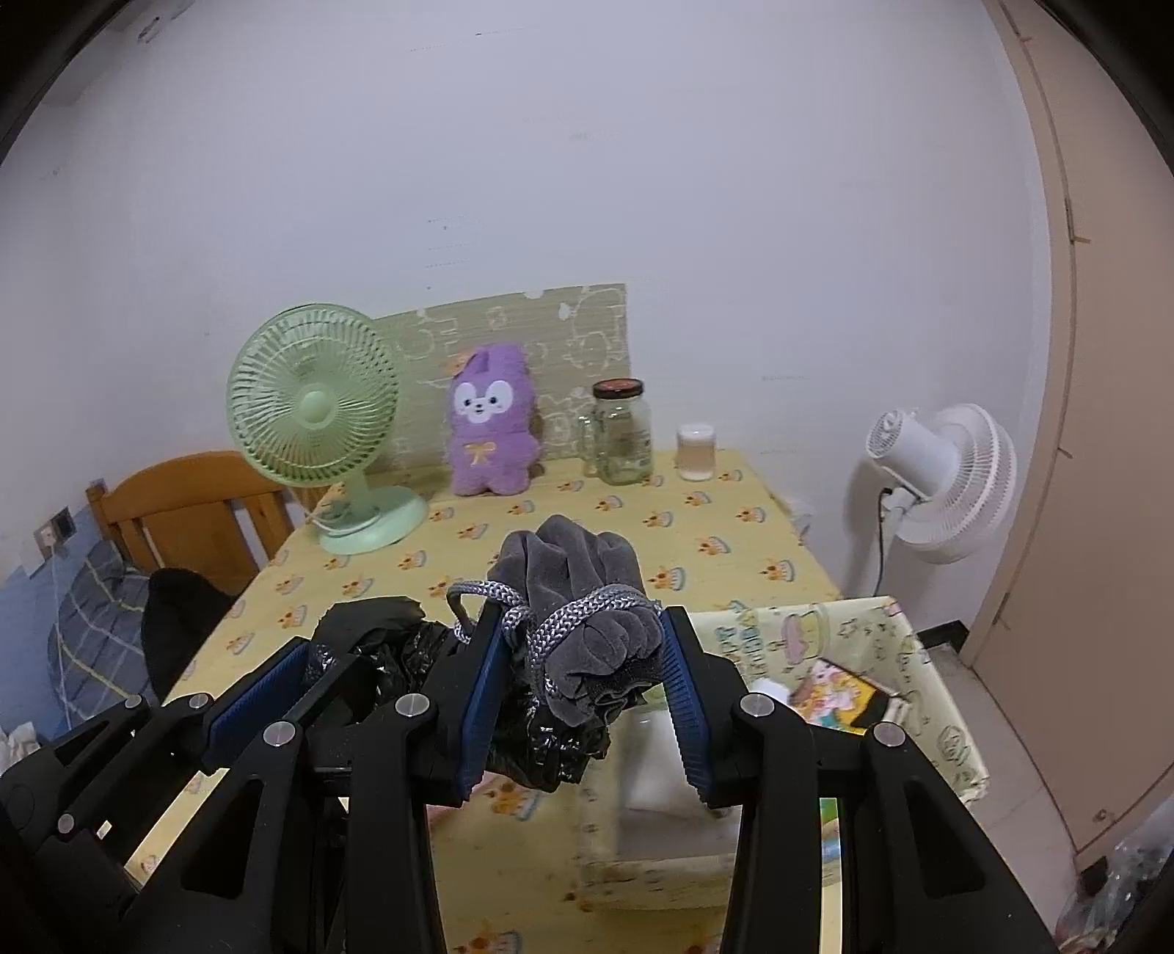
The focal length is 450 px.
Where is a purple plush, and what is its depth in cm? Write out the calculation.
Pixel: (491, 395)
Edge pixels: (448, 419), (530, 419)
Span in the image = 530 − 448 = 82 px
Physical span ≈ 12.1 cm
Depth = focal length × physical span ÷ span in the image = 450 × 12.1 ÷ 82 = 66.4 cm
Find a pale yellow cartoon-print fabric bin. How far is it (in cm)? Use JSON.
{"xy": [866, 637], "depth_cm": 25.2}
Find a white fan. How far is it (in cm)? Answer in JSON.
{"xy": [952, 465], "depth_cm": 55.2}
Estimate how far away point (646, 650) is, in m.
0.10
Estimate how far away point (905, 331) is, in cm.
64.0
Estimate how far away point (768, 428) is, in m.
0.73
